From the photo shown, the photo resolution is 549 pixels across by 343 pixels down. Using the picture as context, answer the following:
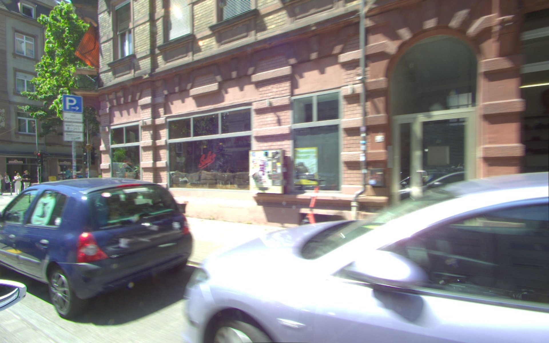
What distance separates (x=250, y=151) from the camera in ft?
24.7

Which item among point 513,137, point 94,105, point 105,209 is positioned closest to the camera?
point 105,209

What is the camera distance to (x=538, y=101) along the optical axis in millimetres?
8541

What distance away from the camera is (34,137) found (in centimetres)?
2722

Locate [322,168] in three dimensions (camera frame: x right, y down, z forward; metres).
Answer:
(1.10, -0.19, 6.48)

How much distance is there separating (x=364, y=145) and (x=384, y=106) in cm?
187

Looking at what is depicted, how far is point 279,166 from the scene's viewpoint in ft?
23.1

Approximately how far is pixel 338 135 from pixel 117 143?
9520 mm

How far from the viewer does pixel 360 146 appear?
19.2 ft

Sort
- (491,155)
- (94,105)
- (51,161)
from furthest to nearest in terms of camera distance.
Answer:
(51,161)
(94,105)
(491,155)

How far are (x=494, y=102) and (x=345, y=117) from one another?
101 inches

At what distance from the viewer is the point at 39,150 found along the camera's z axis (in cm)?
2362

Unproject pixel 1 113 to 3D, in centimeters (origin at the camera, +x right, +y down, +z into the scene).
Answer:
(-2448, -546, 2516)

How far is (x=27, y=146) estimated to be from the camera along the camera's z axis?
87.6ft

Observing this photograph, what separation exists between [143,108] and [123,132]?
8.84ft

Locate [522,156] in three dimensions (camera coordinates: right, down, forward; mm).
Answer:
(7738, -607, 8762)

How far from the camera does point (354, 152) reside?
19.4 feet

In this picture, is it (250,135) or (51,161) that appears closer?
(250,135)

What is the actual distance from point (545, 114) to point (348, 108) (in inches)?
278

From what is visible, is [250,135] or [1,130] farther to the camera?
[1,130]

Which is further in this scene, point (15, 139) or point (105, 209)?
point (15, 139)

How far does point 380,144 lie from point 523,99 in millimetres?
6408

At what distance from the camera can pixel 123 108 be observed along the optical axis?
10.6 metres
